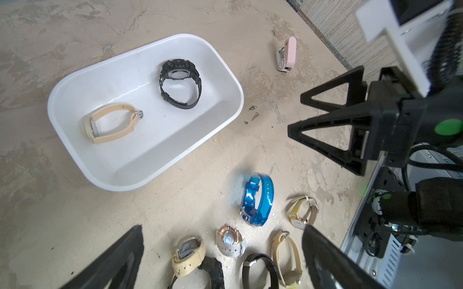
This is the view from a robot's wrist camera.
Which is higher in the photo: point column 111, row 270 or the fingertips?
The fingertips
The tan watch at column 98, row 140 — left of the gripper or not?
Yes
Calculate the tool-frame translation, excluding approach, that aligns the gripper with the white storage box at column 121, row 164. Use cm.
15.4 cm to the left, then 5.3 cm down
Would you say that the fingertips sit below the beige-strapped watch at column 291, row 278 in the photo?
No
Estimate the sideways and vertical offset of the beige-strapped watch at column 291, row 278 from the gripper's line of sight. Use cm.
10.7 cm to the right, then 20.6 cm down
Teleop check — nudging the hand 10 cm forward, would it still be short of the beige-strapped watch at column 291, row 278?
No
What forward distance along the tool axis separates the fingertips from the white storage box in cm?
14.1 cm
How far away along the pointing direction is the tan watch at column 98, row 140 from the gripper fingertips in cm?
13.8 cm
